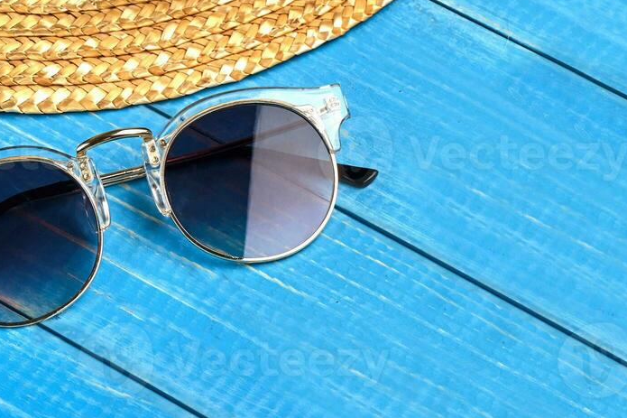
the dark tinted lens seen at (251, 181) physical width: 0.049 m.
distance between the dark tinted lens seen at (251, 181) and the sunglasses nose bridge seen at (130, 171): 0.034 m.
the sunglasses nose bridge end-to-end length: 0.026 m.
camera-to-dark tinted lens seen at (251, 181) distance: 0.662 m.
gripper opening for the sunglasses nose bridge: 0.018 m.
